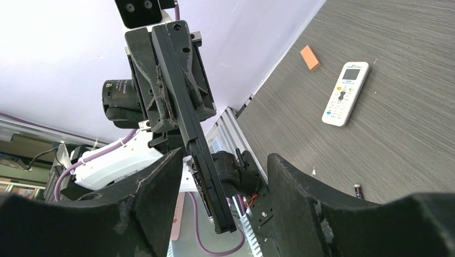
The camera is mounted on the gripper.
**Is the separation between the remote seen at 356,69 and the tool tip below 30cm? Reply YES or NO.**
NO.

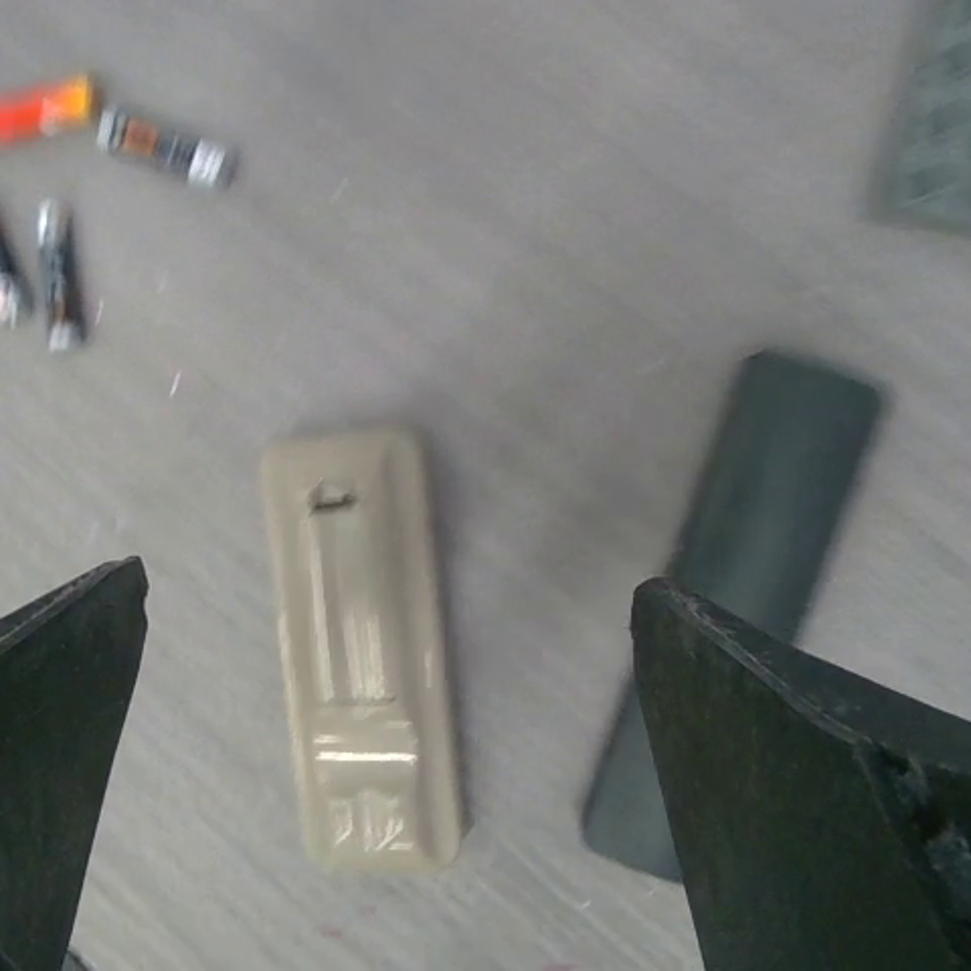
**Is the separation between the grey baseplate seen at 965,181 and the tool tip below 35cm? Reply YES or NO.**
YES.

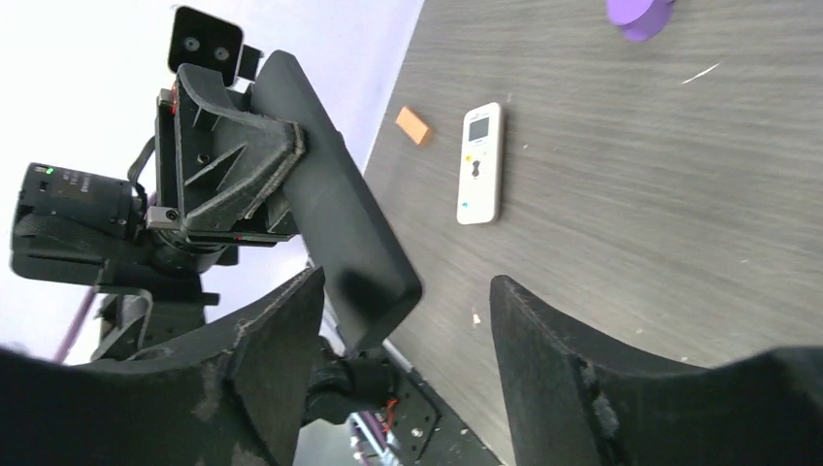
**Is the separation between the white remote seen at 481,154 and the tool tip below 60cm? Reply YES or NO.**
YES.

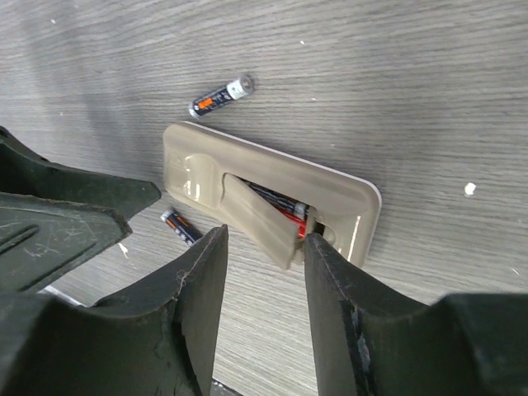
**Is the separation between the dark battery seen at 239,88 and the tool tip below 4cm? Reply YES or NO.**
NO.

